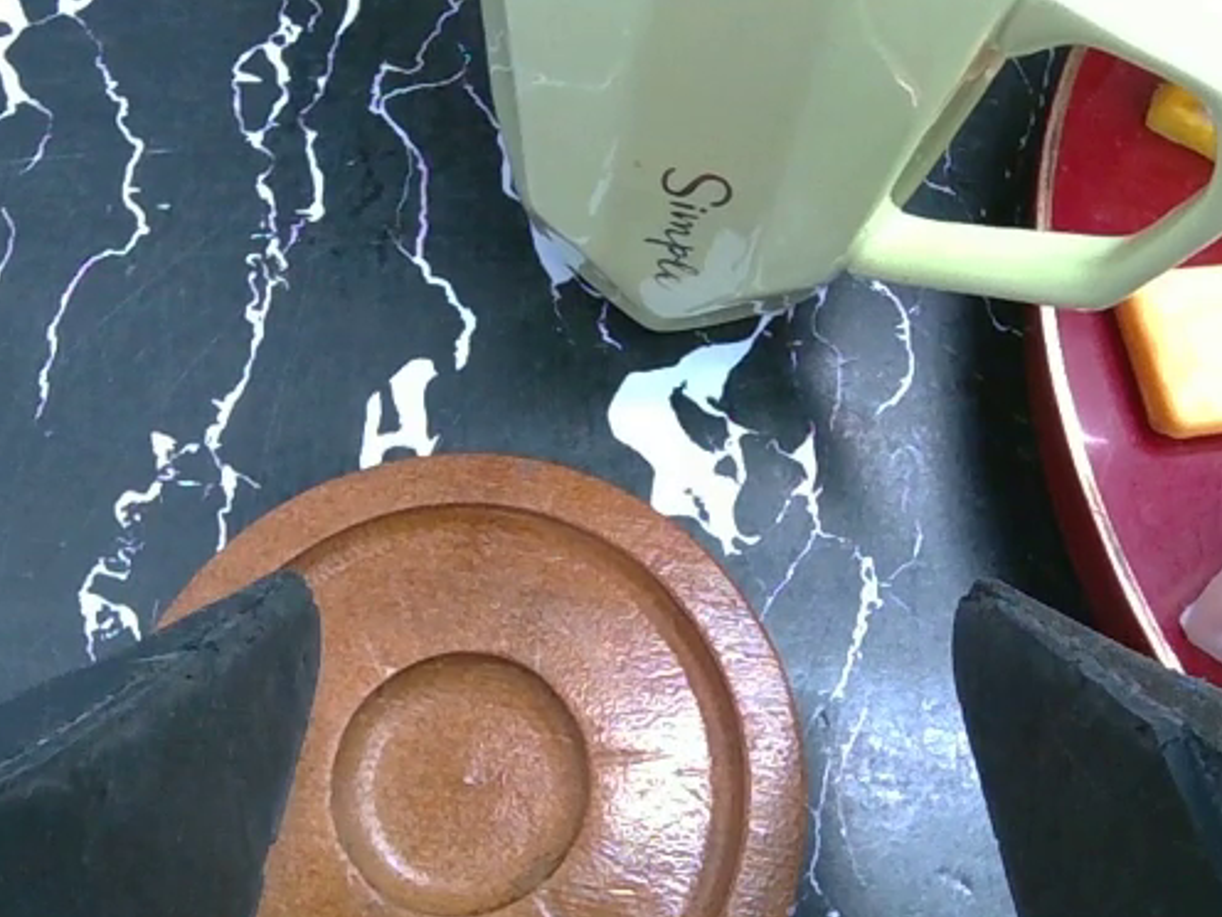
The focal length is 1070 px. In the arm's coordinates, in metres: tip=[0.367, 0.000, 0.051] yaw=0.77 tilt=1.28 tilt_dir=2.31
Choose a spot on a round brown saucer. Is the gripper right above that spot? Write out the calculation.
Round brown saucer: at (516, 785)
Going straight down, the gripper lands at: (615, 649)
Gap right in the picture ≈ -0.016 m
Gap up in the picture ≈ -0.022 m
Picture right, in the arm's axes = (cos(yaw), sin(yaw)) = (cos(0.77), sin(0.77)) = (0.718, 0.696)
Picture up, in the arm's axes = (-sin(yaw), cos(yaw)) = (-0.696, 0.718)
Move = gap right * picture right + gap up * picture up = -0.016 * (0.718, 0.696) + (-0.022) * (-0.696, 0.718) = (0.004, -0.027) m
Goal = tip + move = (0.367, 0.000) + (0.004, -0.027) = (0.371, -0.027) m
Distance to move = sqrt(0.004^2 + (-0.027)^2) = 0.027 m
Lined up (within 0.02 m)? 0.027 >= 0.02, so no
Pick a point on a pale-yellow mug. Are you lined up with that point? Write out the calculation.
Pale-yellow mug: at (735, 70)
Going straight down, the gripper lands at: (615, 649)
Gap right in the picture ≈ 0.006 m
Gap up in the picture ≈ 0.052 m
Picture right, in the arm's axes = (cos(yaw), sin(yaw)) = (cos(0.77), sin(0.77)) = (0.718, 0.696)
Picture up, in the arm's axes = (-sin(yaw), cos(yaw)) = (-0.696, 0.718)
Move = gap right * picture right + gap up * picture up = 0.006 * (0.718, 0.696) + 0.052 * (-0.696, 0.718) = (-0.032, 0.042) m
Goal = tip + move = (0.367, 0.000) + (-0.032, 0.042) = (0.335, 0.042) m
Distance to move = sqrt((-0.032)^2 + 0.042^2) = 0.053 m
Lined up (within 0.02 m)? 0.053 >= 0.02, so no
